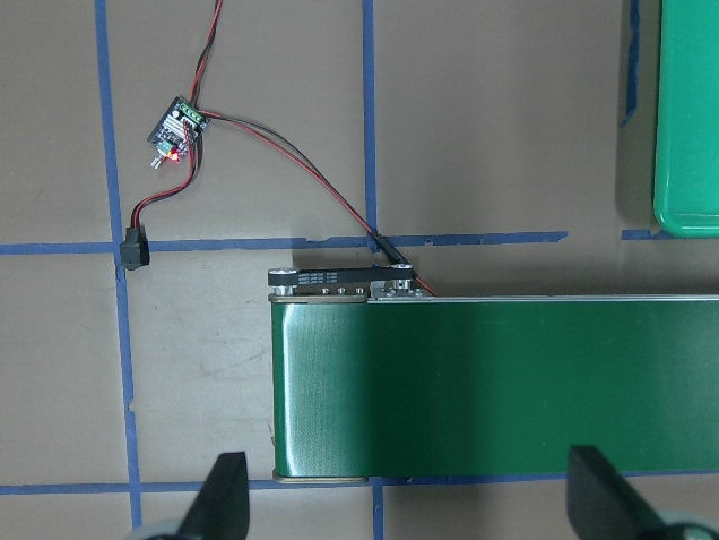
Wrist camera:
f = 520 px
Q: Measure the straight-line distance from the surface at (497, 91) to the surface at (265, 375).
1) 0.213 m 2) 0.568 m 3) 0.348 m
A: 3)
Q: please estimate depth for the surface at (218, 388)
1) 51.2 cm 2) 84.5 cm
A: 1)
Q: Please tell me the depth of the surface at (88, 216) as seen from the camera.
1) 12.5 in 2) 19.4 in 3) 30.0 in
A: 2)
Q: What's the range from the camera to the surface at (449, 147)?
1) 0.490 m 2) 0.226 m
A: 1)
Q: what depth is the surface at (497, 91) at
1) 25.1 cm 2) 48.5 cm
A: 2)
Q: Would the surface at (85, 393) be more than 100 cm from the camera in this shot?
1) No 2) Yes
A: 1)
